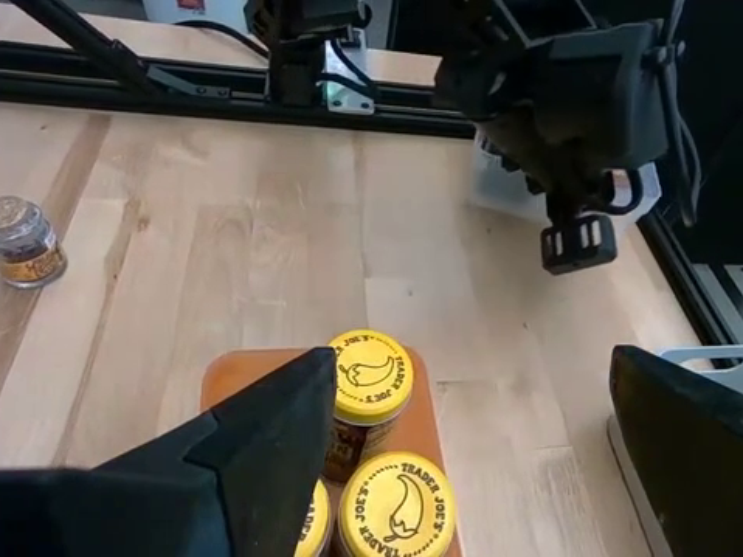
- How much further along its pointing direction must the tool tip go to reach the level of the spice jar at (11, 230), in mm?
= 219
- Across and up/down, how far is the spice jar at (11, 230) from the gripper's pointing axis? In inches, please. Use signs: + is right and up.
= [-11.1, -1.1]
